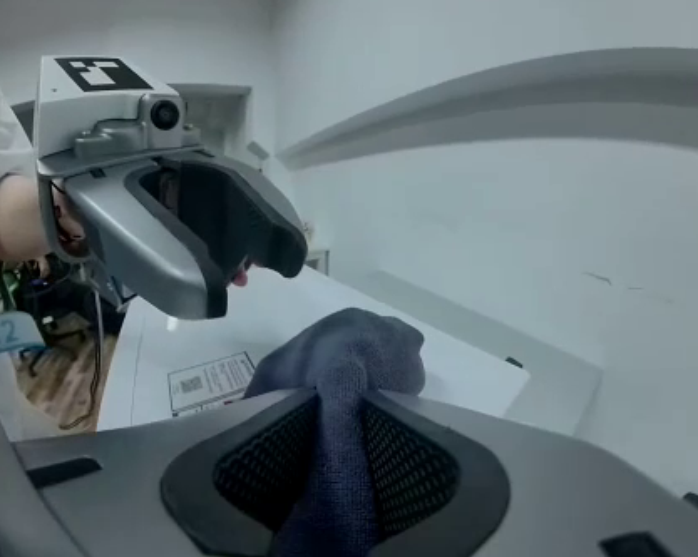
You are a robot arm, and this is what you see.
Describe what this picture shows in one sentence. A gripper in the foreground pinches a dark knitted fabric item over a white table, while a second hand-held gripper with a camera and a black-and-white marker on top is at the upper left.
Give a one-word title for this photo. Grippers
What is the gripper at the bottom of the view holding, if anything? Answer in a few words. A dark blue-grey knitted fabric item
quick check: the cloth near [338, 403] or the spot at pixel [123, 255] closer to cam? spot at pixel [123, 255]
